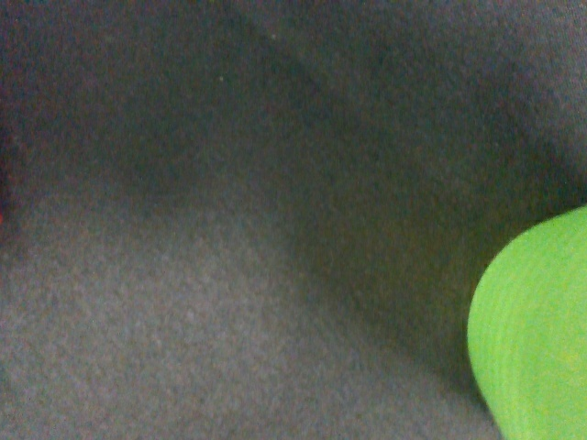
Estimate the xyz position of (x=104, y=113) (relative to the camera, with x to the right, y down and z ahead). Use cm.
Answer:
(-4.8, -2.7, 14.3)

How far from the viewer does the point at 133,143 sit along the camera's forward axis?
14.3 centimetres

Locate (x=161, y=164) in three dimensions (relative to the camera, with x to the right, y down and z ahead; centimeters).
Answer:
(-3.4, -1.4, 14.2)

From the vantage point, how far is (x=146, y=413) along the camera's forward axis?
0.141m

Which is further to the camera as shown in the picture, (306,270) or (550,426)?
(306,270)

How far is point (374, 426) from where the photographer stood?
0.140 meters

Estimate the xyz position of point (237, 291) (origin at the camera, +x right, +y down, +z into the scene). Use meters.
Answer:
(-0.015, 0.018, 0.141)

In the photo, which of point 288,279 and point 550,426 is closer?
point 550,426

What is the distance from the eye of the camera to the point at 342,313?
0.140 m

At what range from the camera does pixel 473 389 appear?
139 mm

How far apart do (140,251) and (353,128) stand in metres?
0.062

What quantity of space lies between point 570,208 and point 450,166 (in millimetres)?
31

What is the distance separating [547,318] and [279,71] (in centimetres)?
8.7

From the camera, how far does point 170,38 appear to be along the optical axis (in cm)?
14.3

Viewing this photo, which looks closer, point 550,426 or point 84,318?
point 550,426

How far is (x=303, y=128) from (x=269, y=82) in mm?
14

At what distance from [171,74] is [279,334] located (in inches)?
2.81

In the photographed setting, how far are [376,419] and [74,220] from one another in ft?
0.299

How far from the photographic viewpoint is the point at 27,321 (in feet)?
0.469

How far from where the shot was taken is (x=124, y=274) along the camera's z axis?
14.2 cm

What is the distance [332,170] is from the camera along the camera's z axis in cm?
14.1
